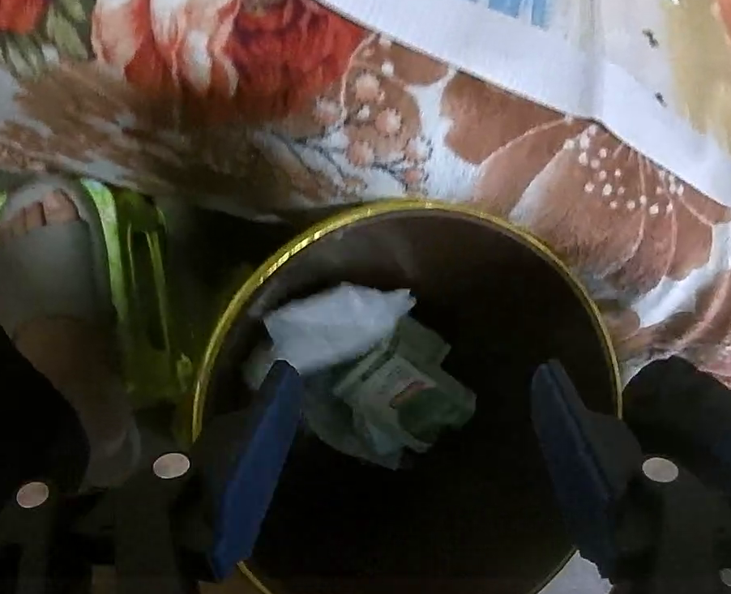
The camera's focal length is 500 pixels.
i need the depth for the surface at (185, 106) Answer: 206 millimeters
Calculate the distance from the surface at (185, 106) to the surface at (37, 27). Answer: 90 millimeters
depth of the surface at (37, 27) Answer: 171 millimeters
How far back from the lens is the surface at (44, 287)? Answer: 365 millimeters
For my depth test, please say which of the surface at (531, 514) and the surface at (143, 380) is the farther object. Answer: The surface at (143, 380)
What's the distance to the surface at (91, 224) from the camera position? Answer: 412 millimeters
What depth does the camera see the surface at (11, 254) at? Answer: 366 millimeters
